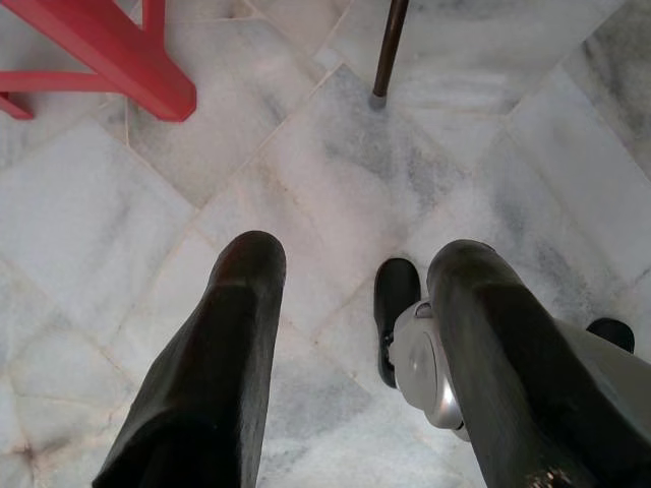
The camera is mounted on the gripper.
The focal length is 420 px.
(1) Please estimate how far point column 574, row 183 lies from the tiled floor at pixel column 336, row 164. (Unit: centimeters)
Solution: roughly 36.8 cm
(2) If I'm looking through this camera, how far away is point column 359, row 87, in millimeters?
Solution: About 643 mm from the camera.
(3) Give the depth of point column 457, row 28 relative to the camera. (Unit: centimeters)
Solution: The camera is 63.5 cm from point column 457, row 28.
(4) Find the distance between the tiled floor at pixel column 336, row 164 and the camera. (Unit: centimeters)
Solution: Its depth is about 64.3 cm.
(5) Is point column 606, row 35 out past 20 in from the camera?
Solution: yes
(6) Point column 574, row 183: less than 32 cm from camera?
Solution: no
